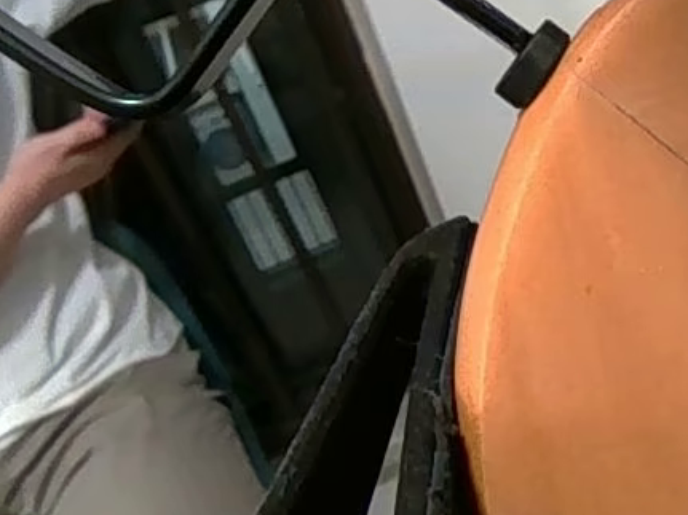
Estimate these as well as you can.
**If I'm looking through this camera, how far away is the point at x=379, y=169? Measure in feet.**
5 ft.

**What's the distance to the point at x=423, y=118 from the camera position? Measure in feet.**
5 ft.

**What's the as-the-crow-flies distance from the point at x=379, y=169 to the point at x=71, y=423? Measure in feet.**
2 ft.

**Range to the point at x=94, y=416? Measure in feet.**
4 ft.

